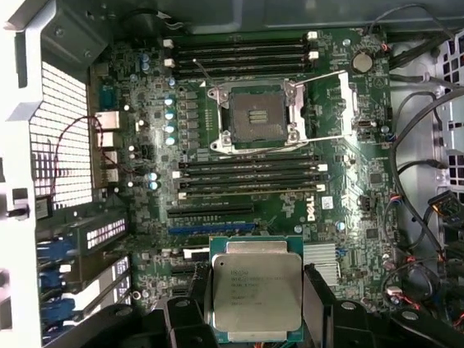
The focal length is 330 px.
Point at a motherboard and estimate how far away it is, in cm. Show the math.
Position in the image: (255, 134)
Edges: (112, 175), (388, 165)
Size in pixels = sqrt((388 - 112)**2 + (175 - 165)**2) = 276 px
True size ~ 28.8 cm
Depth = focal length * true size / size in pixels = 330 * 28.8 / 276 = 34.4 cm
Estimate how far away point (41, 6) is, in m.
0.209
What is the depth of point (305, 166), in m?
0.342
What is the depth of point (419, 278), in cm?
34.0
